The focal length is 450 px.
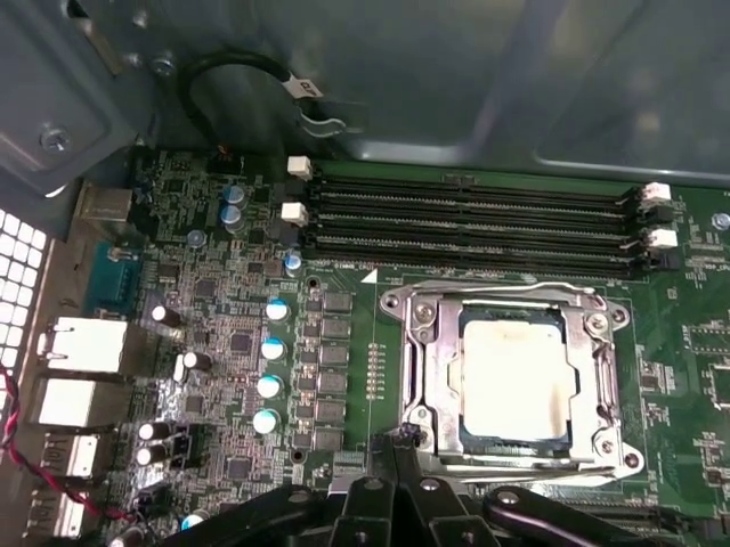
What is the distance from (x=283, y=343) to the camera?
17.4cm

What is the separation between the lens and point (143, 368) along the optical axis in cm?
17.1

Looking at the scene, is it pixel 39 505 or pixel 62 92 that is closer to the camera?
pixel 62 92

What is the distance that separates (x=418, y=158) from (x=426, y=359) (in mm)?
89

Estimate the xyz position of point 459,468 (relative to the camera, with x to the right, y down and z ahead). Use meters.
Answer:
(0.035, 0.070, 0.167)

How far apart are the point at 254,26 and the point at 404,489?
138mm

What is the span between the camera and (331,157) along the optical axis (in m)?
0.20

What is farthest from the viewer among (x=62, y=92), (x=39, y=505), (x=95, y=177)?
(x=95, y=177)

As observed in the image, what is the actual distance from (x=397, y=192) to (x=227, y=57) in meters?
0.08

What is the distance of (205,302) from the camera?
0.18 metres

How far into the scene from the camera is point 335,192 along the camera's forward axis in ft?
0.64

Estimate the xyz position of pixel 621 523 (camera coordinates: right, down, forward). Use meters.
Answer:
(0.095, 0.090, 0.164)

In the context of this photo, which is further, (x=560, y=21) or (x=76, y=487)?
(x=76, y=487)

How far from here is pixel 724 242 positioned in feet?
0.66

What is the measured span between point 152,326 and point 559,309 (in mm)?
163

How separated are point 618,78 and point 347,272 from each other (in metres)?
0.12

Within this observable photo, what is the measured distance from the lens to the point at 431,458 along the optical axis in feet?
0.54

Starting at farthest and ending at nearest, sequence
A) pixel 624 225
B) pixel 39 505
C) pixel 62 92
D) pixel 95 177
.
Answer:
pixel 624 225
pixel 95 177
pixel 39 505
pixel 62 92

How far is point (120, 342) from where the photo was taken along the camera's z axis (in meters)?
0.15

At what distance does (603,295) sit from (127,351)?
0.612 ft

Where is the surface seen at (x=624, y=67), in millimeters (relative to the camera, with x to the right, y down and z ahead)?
(83, -68, 142)

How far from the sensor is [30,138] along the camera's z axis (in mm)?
119

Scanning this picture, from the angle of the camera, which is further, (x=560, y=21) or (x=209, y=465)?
(x=209, y=465)
